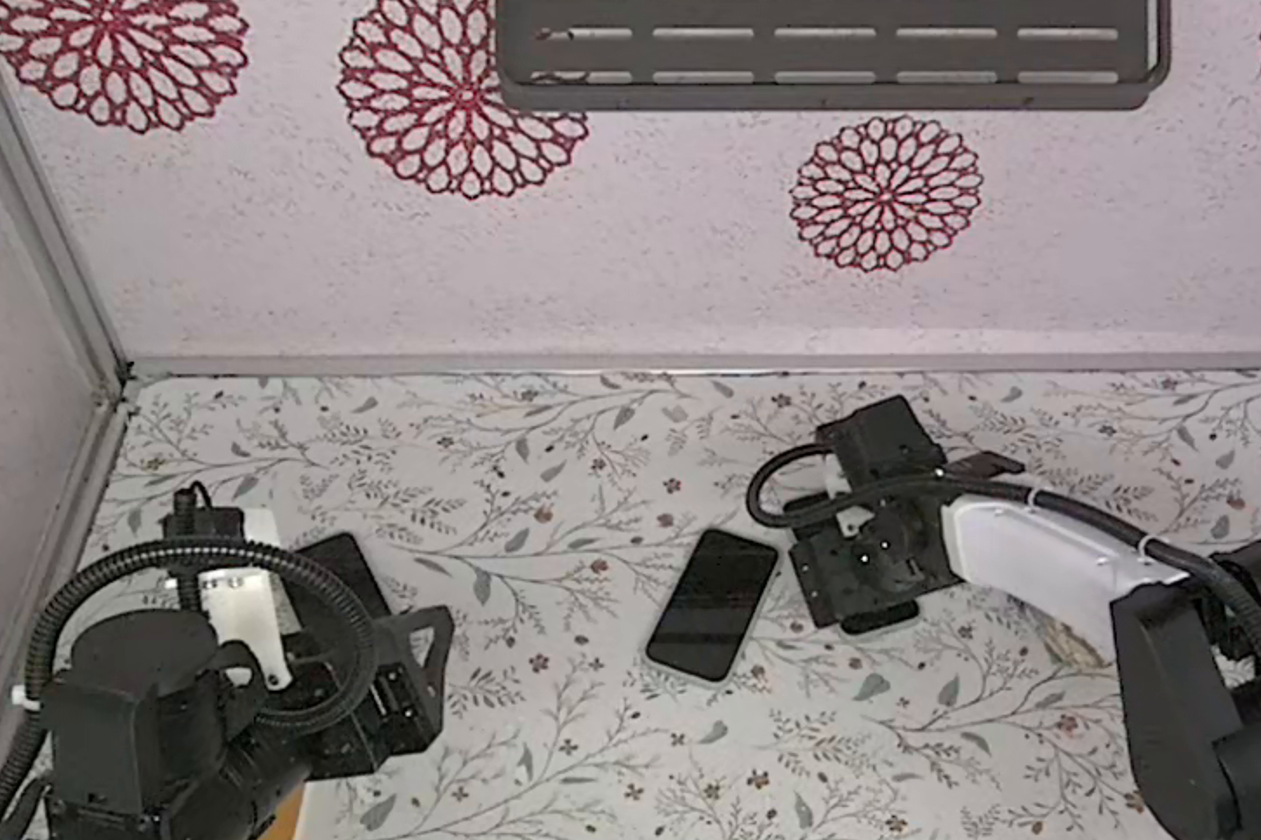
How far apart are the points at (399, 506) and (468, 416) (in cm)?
11.8
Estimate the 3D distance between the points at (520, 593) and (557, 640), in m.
0.055
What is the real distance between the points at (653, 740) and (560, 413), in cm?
34.9
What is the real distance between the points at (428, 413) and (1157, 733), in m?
0.767
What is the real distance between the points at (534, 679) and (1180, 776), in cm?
54.2
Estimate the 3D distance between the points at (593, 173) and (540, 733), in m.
0.479
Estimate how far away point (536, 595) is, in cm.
107.6
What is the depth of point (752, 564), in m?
1.096
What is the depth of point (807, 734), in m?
0.992
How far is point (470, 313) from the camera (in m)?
1.239
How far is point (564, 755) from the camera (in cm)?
98.1
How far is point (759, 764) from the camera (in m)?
0.976
